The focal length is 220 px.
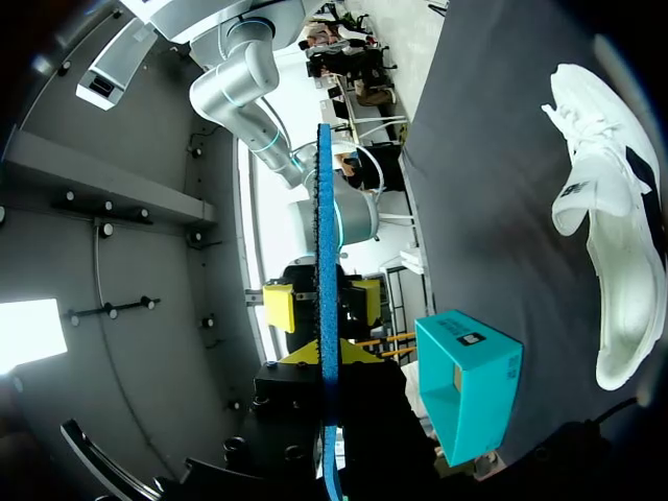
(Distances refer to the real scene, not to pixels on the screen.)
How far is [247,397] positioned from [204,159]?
4196 mm

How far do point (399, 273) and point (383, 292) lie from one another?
45.9 cm

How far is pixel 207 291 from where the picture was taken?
3045 mm

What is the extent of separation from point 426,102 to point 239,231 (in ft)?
9.801

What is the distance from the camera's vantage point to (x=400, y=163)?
92.6 centimetres

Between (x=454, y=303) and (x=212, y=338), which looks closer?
(x=454, y=303)

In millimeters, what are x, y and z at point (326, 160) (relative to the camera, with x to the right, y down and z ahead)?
(-3, -40, 87)

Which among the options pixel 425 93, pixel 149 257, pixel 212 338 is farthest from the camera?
pixel 212 338

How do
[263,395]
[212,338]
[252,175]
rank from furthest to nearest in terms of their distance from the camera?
1. [252,175]
2. [212,338]
3. [263,395]

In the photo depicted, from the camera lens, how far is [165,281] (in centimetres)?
217.1

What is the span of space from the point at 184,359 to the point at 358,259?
2782 millimetres

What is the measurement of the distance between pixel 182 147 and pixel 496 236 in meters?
3.857

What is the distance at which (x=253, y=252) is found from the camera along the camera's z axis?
3.051 metres

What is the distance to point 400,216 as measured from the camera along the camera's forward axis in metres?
2.642

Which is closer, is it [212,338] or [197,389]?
[197,389]

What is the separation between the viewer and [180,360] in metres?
2.066

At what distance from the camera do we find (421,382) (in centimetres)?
62.3

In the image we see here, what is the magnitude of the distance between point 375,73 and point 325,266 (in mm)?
3597

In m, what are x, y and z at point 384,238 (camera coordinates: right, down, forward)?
(0.736, -0.243, 3.036)

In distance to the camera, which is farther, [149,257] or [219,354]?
[219,354]

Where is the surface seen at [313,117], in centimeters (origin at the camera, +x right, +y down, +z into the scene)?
(-31.4, -234.3, 320.3)

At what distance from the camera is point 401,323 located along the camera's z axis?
2.956m

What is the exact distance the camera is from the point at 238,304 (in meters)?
3.034
